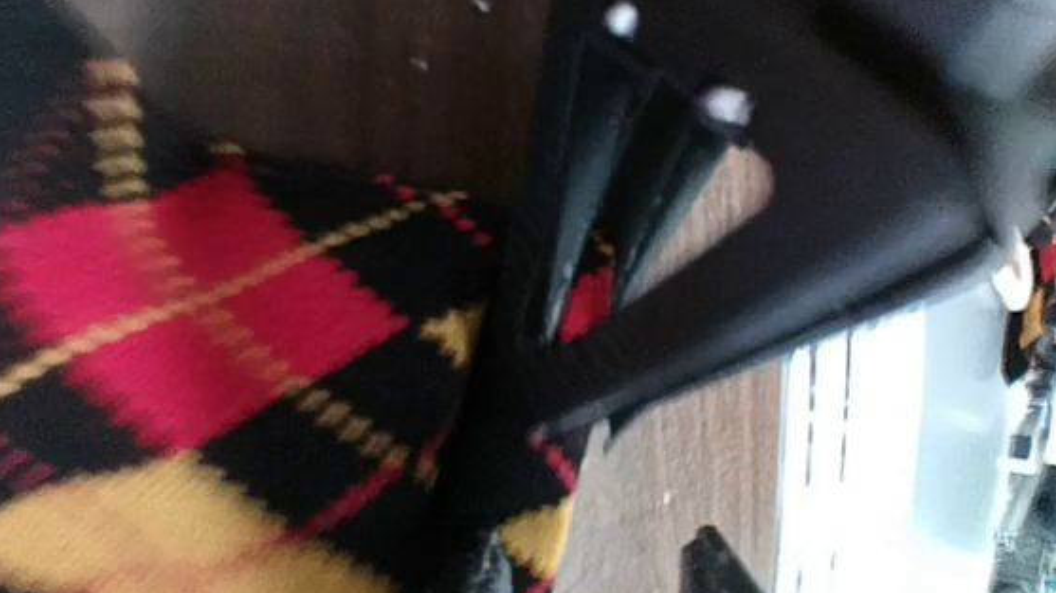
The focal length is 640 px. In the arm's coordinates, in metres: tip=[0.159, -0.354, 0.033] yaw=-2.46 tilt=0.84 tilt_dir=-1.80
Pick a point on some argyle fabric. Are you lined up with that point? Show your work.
Argyle fabric: at (220, 340)
Where the gripper would land, going straight down: (550, 533)
Gap right in the image ≈ -0.051 m
Gap up in the image ≈ 0.037 m
Image right, in the arm's axes = (cos(yaw), sin(yaw)) = (cos(-2.46), sin(-2.46)) = (-0.777, -0.630)
Image up, in the arm's axes = (-sin(yaw), cos(yaw)) = (0.630, -0.777)
Move = gap right * image right + gap up * image up = -0.051 * (-0.777, -0.630) + 0.037 * (0.630, -0.777) = (0.063, 0.003) m
New position = tip + move = (0.159, -0.354) + (0.063, 0.003) = (0.222, -0.351) m
Length of the move = sqrt(0.063^2 + 0.003^2) = 0.063 m
Lined up (within 0.02 m)? 0.063 >= 0.02, so no
